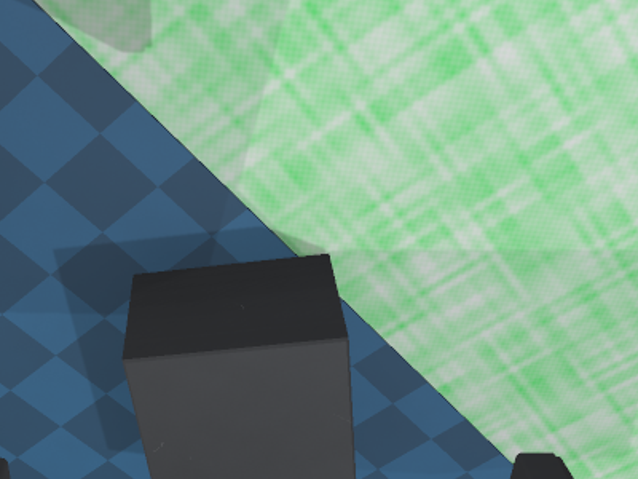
Along the gripper's pointing direction, the box at x=243, y=377 lies ahead of the fingertips by 8.7 cm.
Measured from the fingertips, the point at x=605, y=256 is 18.5 cm away.
